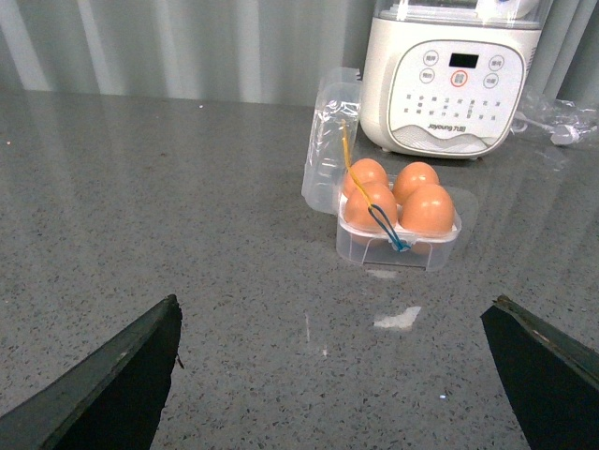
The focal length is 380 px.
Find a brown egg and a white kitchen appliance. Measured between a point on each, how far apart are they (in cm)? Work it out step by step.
Brown egg: pixel (416, 173), depth ≈ 33.3 cm
White kitchen appliance: pixel (447, 63), depth ≈ 43.1 cm
Difference in the image plane ≈ 15.9 cm
Depth difference = 43.1 - 33.3 = 9.8 cm
Straight-line distance = √(difference in the image plane² + depth difference²) = √(15.9² + 9.8²) = 18.7 cm
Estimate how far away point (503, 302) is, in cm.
9.7
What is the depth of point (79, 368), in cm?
7.1
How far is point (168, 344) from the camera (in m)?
0.09
